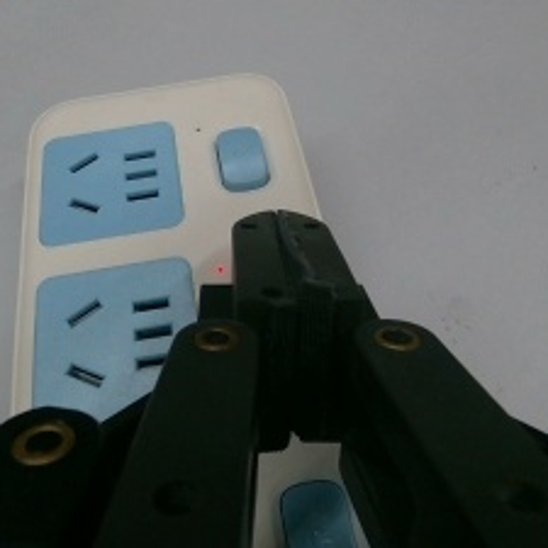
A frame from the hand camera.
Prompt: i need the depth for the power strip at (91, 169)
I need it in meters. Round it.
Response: 0.13

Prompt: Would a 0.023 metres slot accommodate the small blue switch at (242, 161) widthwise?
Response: yes

